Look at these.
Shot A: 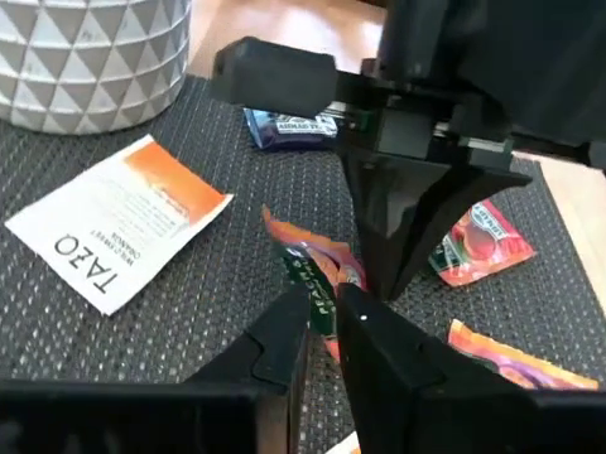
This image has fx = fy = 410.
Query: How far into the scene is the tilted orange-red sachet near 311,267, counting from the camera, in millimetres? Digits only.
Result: 188
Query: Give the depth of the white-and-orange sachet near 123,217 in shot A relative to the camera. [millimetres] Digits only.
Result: 191
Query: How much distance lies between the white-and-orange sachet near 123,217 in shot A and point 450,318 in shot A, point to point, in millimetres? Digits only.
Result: 174
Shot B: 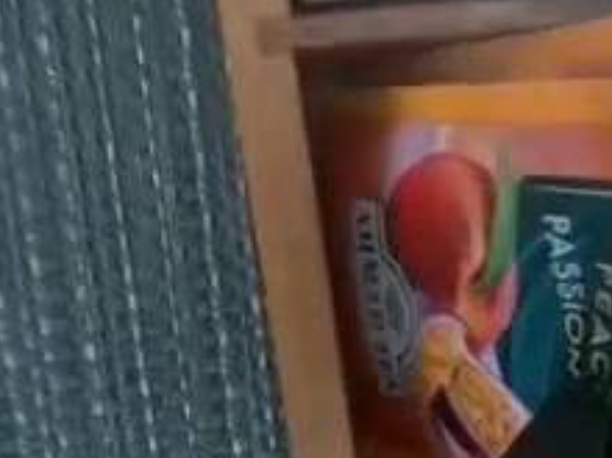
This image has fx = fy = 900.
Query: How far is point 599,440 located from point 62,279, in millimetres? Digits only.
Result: 109
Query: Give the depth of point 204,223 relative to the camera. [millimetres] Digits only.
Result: 166
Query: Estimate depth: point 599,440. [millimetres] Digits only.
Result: 84
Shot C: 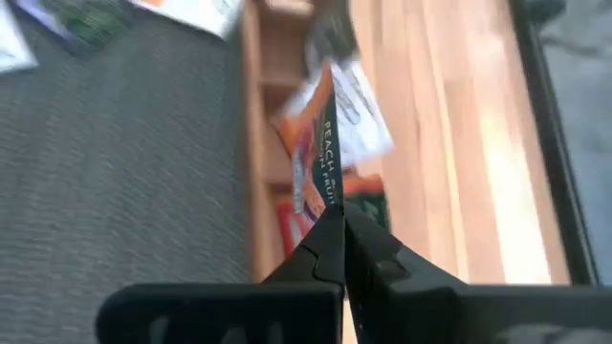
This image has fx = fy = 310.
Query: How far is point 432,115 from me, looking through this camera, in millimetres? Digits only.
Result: 351
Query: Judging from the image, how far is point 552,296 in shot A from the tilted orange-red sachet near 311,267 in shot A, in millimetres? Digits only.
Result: 158
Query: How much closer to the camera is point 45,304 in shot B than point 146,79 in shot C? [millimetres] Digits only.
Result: 83
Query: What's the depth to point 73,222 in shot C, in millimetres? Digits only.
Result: 209
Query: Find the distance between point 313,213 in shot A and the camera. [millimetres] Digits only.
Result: 235
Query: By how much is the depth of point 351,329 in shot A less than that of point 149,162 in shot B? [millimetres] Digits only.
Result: 78
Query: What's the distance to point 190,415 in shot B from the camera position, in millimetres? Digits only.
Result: 169
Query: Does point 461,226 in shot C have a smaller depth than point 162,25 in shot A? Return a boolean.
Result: false
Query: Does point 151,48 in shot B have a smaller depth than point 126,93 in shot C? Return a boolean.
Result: true
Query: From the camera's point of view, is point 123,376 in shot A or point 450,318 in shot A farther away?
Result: point 450,318 in shot A
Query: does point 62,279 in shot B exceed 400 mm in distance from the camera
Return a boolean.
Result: false
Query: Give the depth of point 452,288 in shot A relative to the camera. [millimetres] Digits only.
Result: 231
